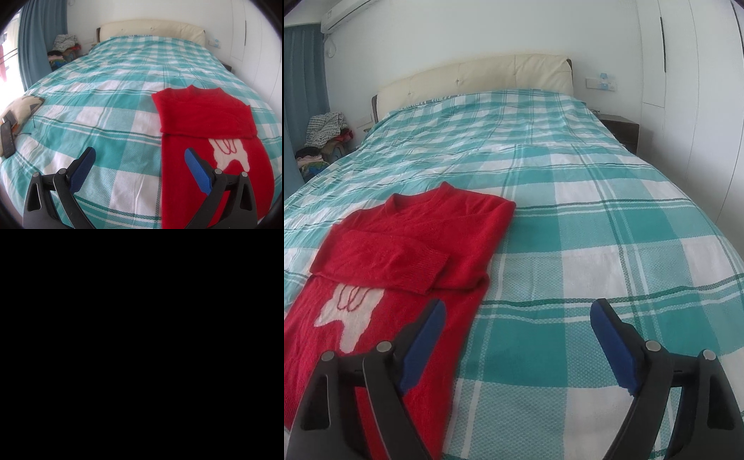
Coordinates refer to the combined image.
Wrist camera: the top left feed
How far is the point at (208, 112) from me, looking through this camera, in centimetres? About 27.2 cm from the camera.
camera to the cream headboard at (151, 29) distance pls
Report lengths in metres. About 1.148 m.
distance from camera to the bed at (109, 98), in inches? Roughly 13.4 in.
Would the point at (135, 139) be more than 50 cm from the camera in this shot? no
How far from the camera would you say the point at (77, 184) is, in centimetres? The point at (77, 184) sits about 6.4 cm away.
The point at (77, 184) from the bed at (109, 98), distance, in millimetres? Straight line: 302 mm.
